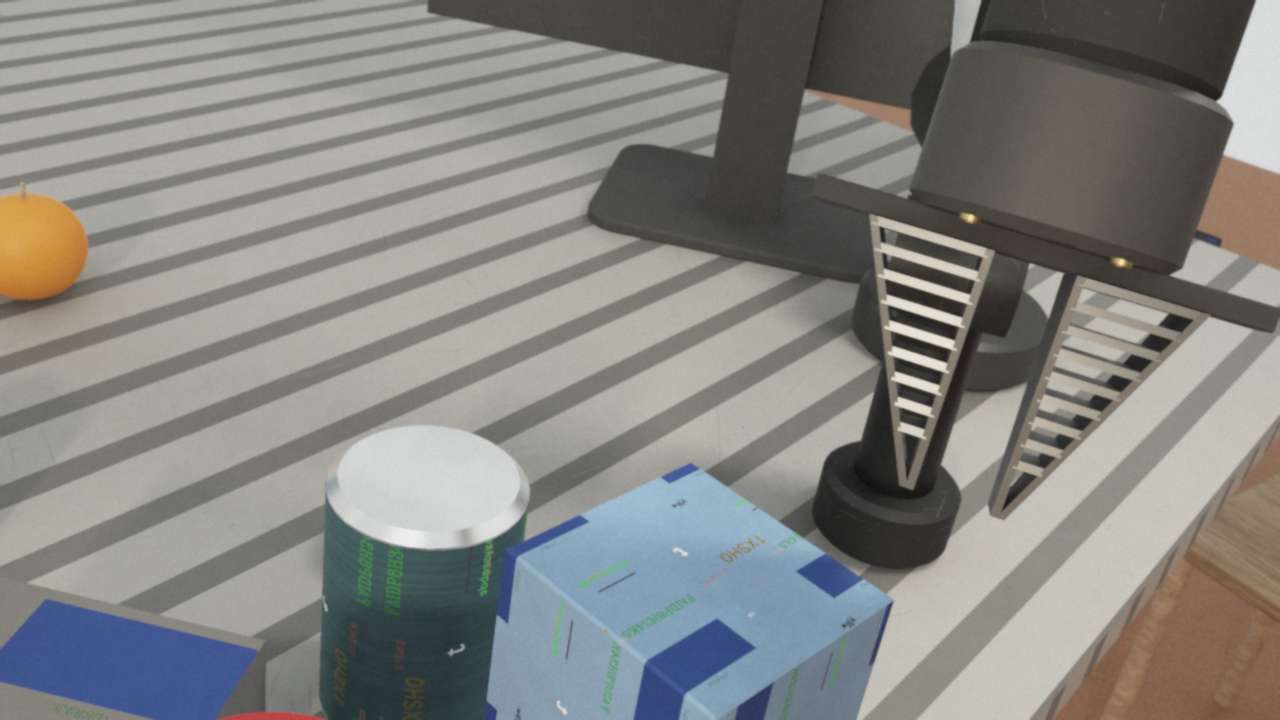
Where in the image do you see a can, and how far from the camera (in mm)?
(415, 573), 455 mm

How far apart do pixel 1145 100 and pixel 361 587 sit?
308 millimetres

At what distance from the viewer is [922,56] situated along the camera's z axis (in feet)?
3.049

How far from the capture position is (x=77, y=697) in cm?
41.1

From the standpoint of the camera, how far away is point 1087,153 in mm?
284

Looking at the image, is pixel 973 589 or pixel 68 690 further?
pixel 973 589

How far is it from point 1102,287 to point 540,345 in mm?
526

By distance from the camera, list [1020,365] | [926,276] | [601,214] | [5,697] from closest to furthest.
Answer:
1. [5,697]
2. [926,276]
3. [1020,365]
4. [601,214]

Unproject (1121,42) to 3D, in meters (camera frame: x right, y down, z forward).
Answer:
(0.103, -0.068, 0.279)

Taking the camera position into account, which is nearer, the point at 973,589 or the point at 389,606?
the point at 389,606

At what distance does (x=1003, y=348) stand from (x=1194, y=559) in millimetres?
930

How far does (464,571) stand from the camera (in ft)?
1.509

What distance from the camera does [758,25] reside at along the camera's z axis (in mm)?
914

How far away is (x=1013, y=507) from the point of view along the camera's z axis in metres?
0.311

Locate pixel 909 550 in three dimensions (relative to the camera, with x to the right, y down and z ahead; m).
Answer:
(0.132, 0.094, 0.644)

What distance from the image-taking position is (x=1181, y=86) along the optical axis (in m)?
0.286

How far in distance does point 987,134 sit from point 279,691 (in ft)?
1.215

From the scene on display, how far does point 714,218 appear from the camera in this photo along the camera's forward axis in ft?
3.201
